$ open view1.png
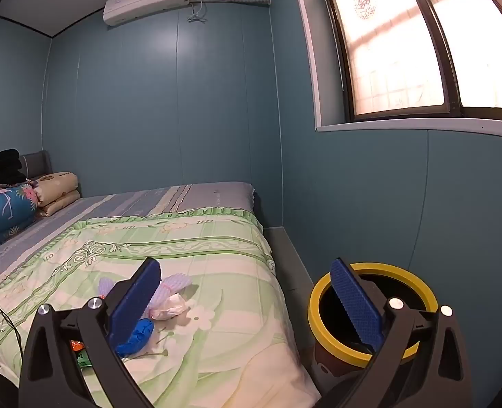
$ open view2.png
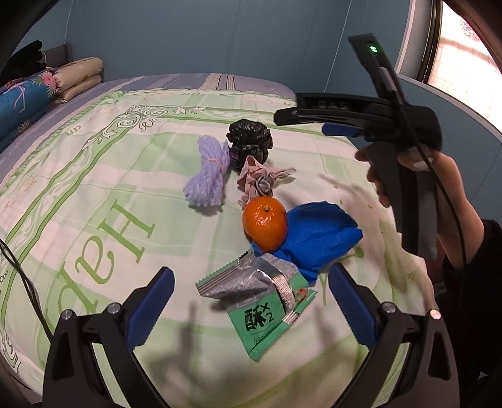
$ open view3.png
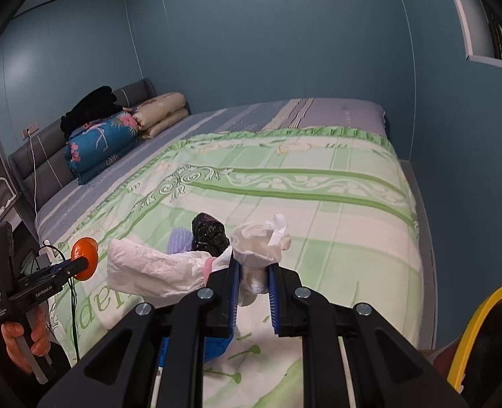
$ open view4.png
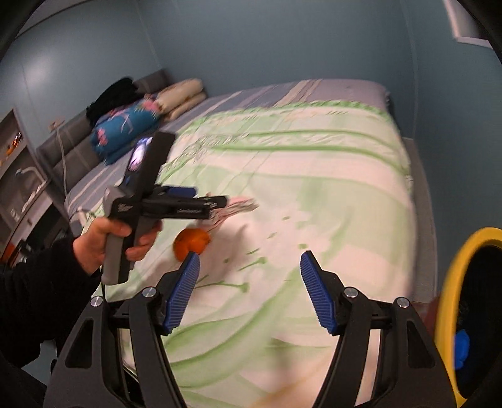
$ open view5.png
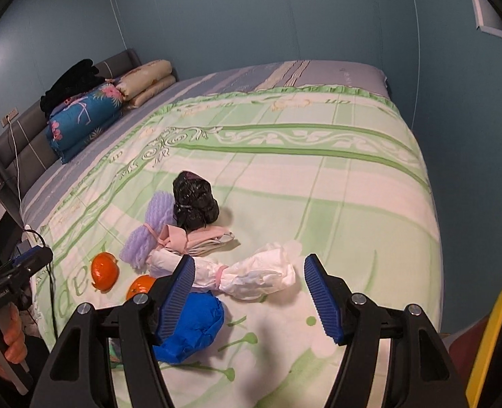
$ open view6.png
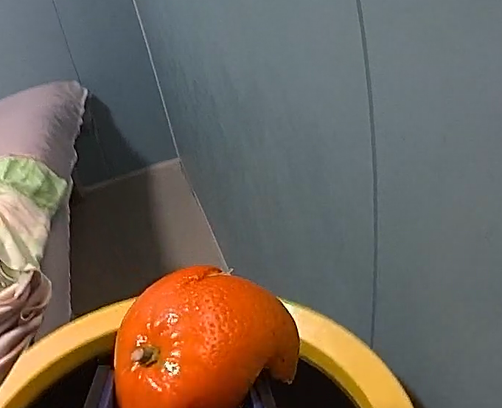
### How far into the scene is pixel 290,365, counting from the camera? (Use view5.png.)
~0.14 metres

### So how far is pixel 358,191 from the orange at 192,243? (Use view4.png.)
~0.28 metres

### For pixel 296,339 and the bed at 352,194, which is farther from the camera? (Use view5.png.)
the bed at 352,194

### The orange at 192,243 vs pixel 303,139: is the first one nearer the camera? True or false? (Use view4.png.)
true

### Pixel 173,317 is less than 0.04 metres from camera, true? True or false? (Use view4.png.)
false

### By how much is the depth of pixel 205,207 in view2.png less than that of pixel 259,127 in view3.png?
0.76 metres

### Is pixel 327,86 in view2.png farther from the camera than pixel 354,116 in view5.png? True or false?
true

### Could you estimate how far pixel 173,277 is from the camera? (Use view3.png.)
~0.12 metres

